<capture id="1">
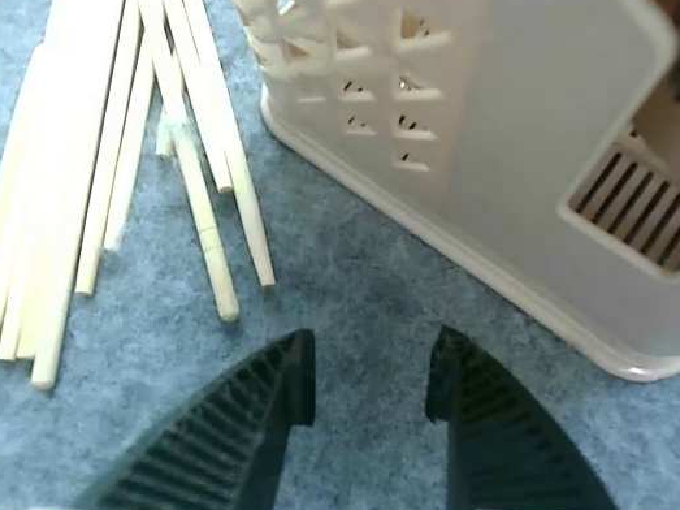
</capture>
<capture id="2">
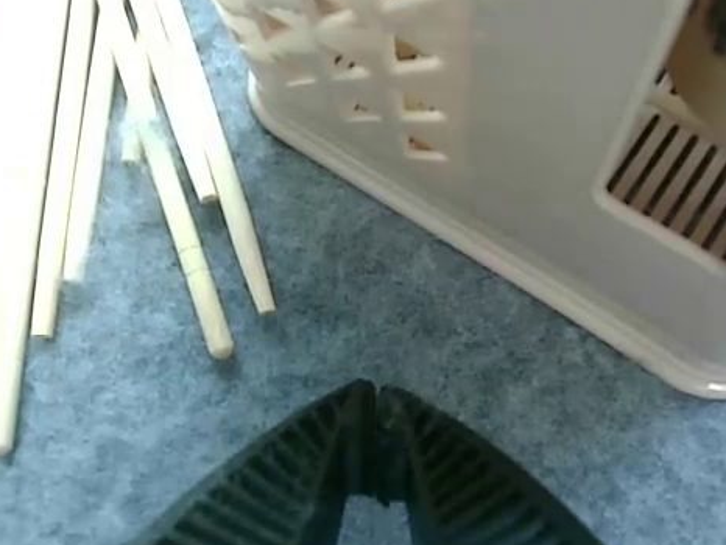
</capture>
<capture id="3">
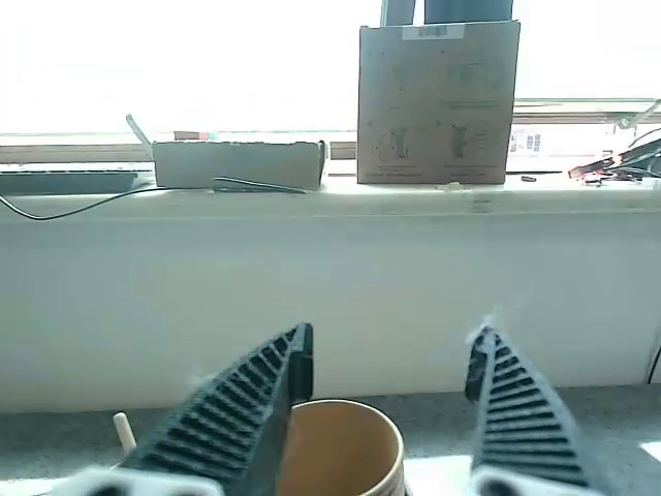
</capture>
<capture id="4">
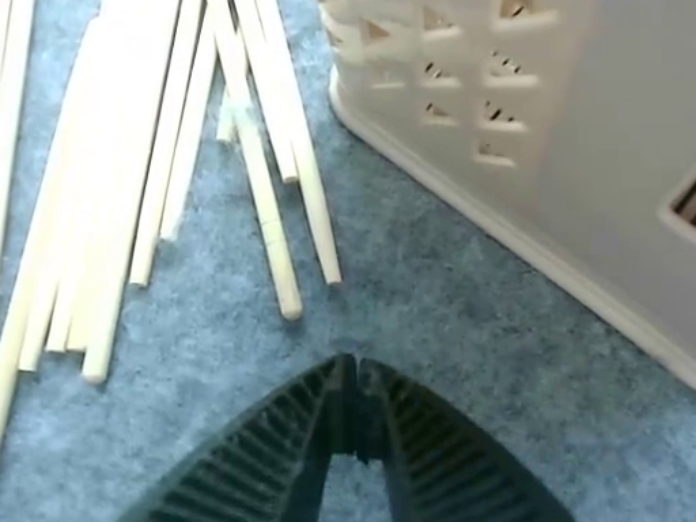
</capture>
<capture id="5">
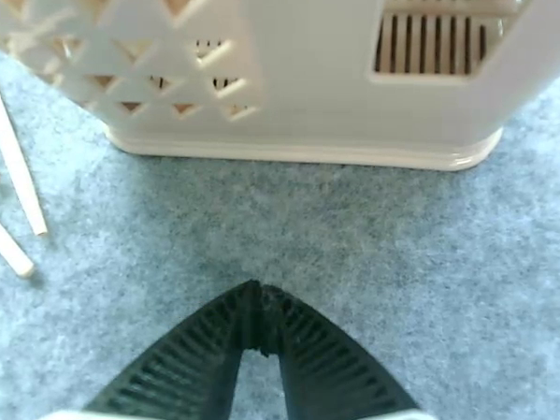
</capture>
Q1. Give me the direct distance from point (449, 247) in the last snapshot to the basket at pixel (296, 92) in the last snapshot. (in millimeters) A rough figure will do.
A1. 75 millimetres

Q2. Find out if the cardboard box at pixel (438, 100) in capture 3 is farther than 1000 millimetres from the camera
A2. no

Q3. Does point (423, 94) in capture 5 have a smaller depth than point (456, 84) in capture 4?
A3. yes

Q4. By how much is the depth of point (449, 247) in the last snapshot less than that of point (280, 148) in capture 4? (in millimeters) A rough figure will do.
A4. 33 millimetres

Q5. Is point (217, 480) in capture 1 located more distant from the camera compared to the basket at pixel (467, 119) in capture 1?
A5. no

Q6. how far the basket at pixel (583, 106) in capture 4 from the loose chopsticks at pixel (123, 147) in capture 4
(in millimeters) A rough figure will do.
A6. 132 millimetres

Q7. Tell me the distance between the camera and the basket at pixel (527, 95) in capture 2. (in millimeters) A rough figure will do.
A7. 95 millimetres

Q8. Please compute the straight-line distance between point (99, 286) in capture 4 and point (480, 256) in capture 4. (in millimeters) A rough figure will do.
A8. 101 millimetres

